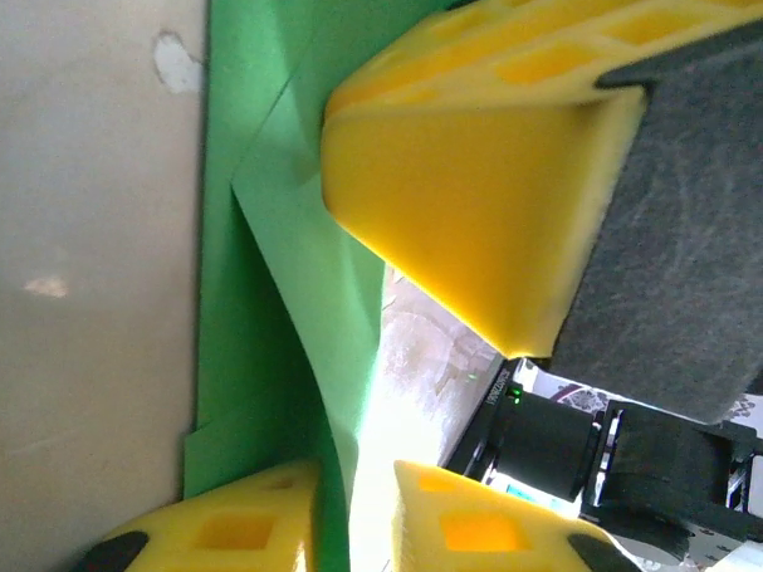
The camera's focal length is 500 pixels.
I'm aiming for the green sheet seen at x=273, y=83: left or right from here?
left
